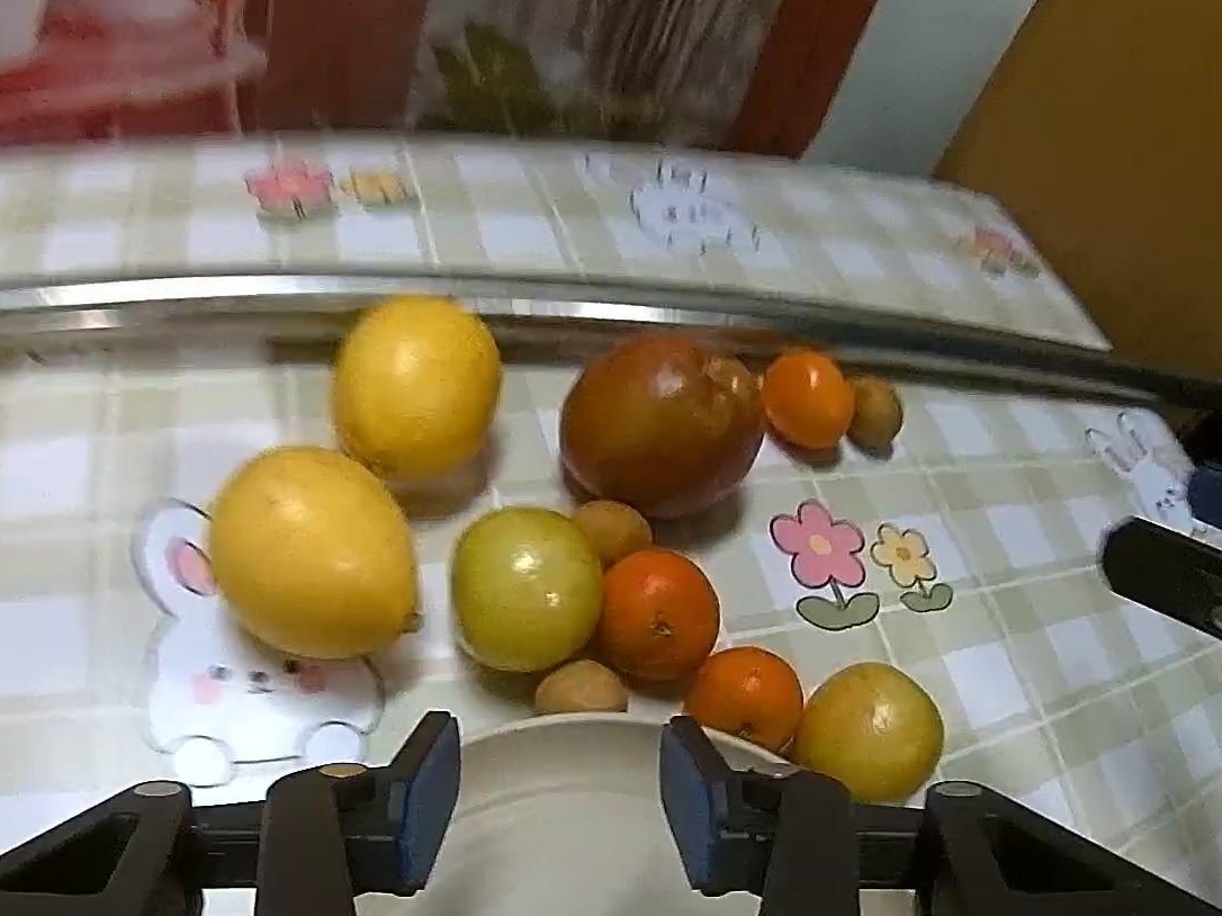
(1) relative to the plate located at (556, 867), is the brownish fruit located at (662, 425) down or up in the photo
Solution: up
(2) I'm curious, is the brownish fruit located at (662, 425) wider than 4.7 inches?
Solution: no
